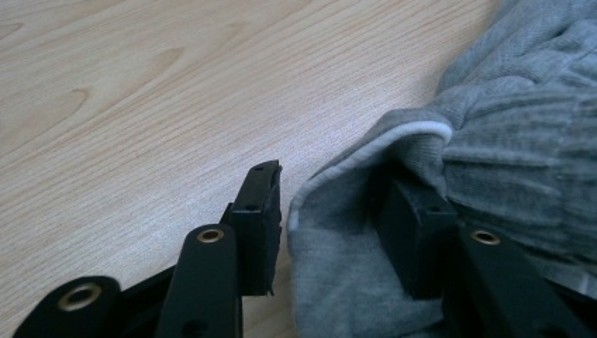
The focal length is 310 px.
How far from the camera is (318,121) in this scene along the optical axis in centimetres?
14.5

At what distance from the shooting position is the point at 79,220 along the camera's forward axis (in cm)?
12.6

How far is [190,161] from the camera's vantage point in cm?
13.6

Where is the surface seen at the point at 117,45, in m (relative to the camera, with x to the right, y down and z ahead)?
(-0.097, -0.066, 0.163)

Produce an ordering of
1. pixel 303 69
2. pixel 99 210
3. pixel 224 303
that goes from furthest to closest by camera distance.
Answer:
pixel 303 69
pixel 99 210
pixel 224 303

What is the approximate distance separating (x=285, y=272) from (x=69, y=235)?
0.298 feet

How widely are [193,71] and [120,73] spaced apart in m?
0.037

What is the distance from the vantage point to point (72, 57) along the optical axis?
0.523 feet

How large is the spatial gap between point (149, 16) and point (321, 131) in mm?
121

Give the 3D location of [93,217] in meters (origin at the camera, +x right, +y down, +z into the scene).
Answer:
(-0.085, 0.020, 0.126)

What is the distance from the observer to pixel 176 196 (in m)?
0.130

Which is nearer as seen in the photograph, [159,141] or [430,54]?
[159,141]

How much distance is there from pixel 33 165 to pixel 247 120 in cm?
9.7

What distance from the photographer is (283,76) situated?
15.5 centimetres

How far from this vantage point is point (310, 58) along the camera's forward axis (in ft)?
0.525

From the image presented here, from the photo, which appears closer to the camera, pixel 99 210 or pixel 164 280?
pixel 164 280

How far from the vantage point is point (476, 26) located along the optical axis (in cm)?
17.0

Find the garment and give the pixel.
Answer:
(507,141)
